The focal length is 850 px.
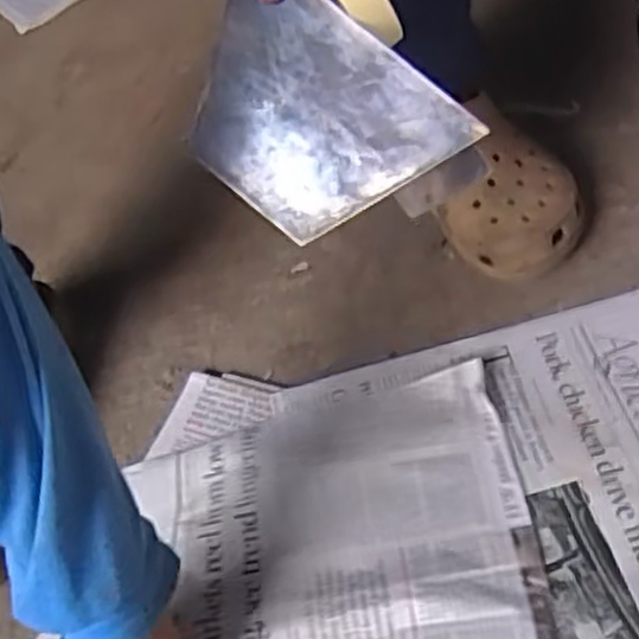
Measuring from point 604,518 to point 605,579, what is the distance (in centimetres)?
3.7

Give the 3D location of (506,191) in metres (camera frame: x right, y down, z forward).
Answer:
(0.141, -0.096, 0.642)

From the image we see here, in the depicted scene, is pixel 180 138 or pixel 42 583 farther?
pixel 180 138

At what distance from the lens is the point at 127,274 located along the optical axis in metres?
0.78

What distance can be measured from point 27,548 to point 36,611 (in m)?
0.04

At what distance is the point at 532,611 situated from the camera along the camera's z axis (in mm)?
480

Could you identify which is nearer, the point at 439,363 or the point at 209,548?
the point at 209,548

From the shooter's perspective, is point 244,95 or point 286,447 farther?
point 286,447

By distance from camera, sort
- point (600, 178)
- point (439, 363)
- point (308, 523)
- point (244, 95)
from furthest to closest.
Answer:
1. point (600, 178)
2. point (439, 363)
3. point (308, 523)
4. point (244, 95)

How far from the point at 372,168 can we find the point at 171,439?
0.998 feet

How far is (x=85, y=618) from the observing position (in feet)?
1.28

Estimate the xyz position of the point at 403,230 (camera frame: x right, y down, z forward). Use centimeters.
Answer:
(7.1, -7.5, 71.8)

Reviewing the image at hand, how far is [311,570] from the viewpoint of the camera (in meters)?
0.52

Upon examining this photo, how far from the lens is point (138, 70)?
3.286 ft

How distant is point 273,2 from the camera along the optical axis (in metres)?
0.40

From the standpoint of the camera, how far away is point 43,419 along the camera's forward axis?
0.35m

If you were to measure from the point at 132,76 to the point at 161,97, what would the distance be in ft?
0.21

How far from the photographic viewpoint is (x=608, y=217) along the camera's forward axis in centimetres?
67.4

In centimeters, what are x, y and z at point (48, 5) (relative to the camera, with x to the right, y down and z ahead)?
(-38.0, -44.0, 119.4)

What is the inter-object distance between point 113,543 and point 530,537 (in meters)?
0.25

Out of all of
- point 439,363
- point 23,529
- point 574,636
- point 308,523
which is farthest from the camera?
point 439,363

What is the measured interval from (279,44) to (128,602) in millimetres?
274

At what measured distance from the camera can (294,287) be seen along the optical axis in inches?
27.66
